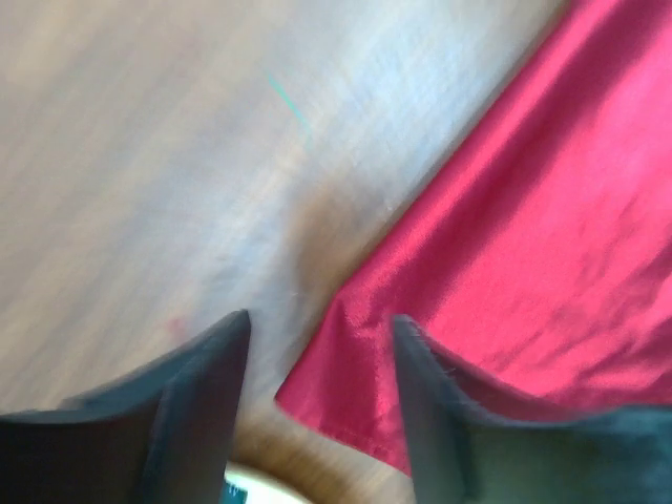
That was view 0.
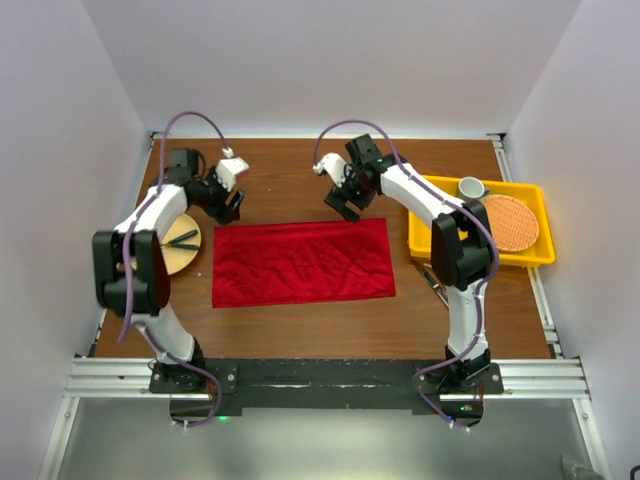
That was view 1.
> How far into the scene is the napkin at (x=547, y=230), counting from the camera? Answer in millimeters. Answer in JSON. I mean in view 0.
{"estimate_mm": 204}
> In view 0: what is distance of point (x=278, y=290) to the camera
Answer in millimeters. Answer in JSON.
{"estimate_mm": 210}
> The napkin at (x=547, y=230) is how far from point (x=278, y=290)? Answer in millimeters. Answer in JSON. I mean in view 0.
{"estimate_mm": 139}
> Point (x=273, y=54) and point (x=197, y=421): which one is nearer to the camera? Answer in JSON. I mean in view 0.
{"estimate": "point (x=197, y=421)"}
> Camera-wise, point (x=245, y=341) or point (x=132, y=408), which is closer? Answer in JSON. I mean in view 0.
{"estimate": "point (x=132, y=408)"}
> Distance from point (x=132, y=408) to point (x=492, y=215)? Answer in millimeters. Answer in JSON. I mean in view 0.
{"estimate_mm": 179}
